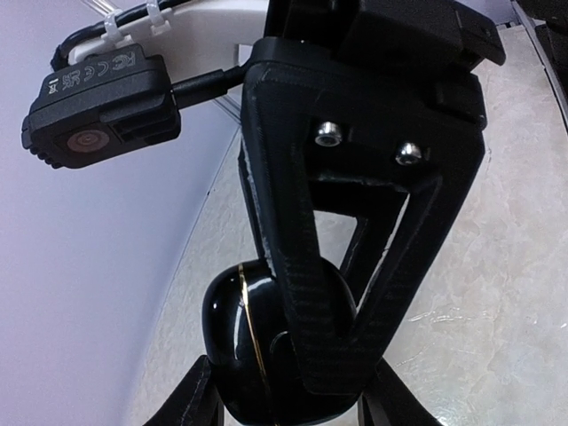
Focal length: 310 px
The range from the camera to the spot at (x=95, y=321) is 22 inches.
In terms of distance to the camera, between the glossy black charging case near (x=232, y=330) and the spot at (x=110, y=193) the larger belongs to the spot at (x=110, y=193).
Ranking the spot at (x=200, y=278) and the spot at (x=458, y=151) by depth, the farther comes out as the spot at (x=200, y=278).
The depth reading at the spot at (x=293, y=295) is 3 inches.
